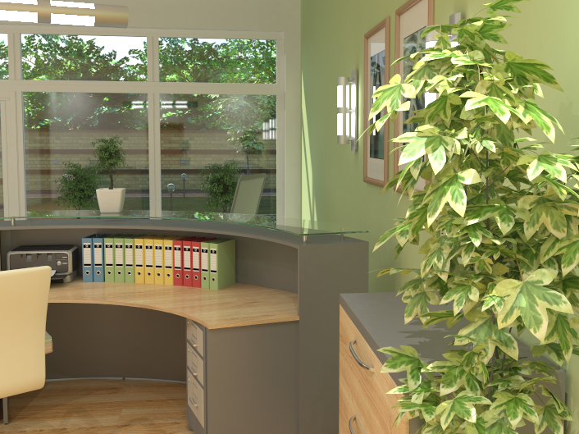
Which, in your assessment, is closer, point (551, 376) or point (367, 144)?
point (551, 376)

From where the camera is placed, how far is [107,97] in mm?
9202

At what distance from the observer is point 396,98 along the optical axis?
1566mm

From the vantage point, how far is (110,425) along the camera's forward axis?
4.22m

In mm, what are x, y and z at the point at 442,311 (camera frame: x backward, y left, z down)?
(-1604, -340, 210)

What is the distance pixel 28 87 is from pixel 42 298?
21.0ft

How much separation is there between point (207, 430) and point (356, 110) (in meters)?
2.56

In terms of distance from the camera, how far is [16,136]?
9.13 meters

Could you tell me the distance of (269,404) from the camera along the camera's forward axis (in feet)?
12.4

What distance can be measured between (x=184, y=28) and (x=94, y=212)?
478cm

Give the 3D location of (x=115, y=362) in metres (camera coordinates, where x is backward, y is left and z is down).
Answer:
(-5.02, 1.17, 0.98)

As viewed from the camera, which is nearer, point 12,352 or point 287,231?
point 12,352

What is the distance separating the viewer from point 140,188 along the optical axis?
935 cm

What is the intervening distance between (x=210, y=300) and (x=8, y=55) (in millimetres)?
6206

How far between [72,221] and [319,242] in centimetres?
192

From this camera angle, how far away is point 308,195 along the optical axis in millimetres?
8462

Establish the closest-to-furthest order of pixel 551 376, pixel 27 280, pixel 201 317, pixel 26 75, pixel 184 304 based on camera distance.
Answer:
pixel 551 376 → pixel 27 280 → pixel 201 317 → pixel 184 304 → pixel 26 75

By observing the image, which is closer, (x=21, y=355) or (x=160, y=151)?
(x=21, y=355)

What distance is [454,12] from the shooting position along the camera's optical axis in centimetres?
297

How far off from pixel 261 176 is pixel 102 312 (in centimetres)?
276

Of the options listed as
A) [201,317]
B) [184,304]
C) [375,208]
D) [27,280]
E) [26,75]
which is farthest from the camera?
[26,75]

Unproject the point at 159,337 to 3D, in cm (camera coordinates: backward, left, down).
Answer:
(-495, 87, 81)

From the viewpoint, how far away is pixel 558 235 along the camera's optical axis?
4.70ft
